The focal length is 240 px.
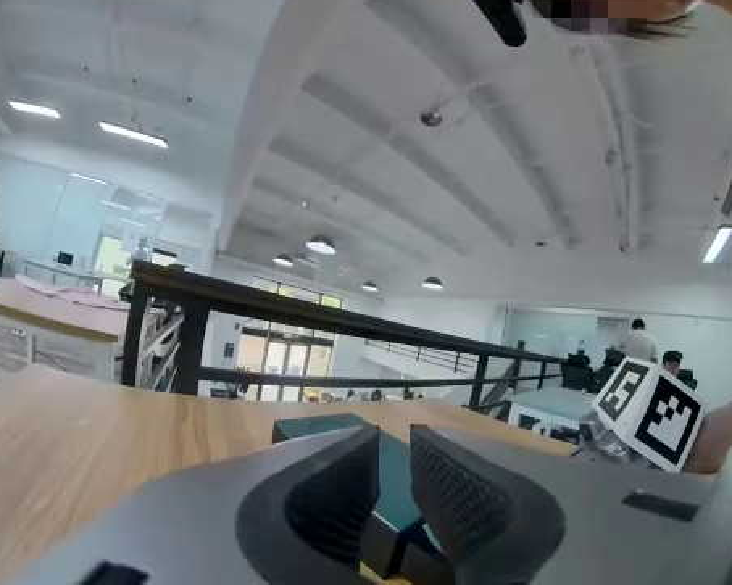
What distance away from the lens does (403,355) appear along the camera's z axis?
799.8cm

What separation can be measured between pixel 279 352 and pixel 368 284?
3964 millimetres

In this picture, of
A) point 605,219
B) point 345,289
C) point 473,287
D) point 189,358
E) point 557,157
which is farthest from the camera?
point 345,289

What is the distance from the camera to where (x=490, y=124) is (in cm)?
243.3

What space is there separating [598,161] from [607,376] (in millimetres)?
2896

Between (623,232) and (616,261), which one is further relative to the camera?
(616,261)

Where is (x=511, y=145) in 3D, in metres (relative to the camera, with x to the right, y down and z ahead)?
(1.907, -2.035, 2.688)

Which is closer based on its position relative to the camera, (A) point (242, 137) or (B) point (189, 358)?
(B) point (189, 358)

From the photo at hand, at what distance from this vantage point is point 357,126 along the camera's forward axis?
3.394m

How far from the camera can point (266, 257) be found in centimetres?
759.5

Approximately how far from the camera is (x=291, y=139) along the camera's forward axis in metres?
3.971

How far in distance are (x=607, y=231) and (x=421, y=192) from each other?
4.025m

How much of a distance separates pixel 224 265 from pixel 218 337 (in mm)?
2289

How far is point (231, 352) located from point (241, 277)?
96.25 inches

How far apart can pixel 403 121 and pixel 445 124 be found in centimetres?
62.7

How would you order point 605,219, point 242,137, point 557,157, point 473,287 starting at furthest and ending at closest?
point 473,287 → point 605,219 → point 557,157 → point 242,137

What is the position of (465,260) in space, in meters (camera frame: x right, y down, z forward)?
(2.913, -0.983, 6.824)

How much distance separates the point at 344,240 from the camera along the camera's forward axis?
7400mm

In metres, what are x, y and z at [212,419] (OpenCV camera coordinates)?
(-0.302, 0.238, 0.406)

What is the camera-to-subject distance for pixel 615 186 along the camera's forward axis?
88.12 inches

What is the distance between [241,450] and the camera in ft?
1.127

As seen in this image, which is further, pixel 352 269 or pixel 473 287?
pixel 352 269

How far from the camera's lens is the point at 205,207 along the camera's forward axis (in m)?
4.898
